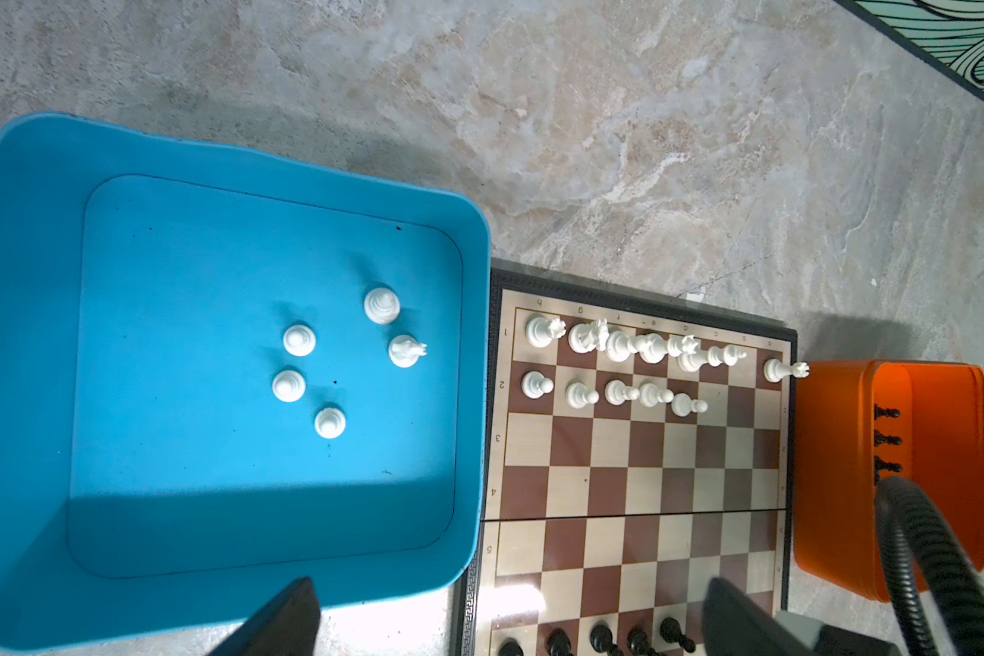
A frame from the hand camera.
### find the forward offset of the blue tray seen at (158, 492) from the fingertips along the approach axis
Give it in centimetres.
about 9 cm

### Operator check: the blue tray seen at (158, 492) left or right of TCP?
left

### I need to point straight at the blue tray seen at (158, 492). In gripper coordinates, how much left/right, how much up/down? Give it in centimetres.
left by 17 cm and down by 5 cm

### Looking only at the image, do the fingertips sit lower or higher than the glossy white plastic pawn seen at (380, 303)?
lower

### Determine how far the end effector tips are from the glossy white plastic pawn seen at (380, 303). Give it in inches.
about 7 in

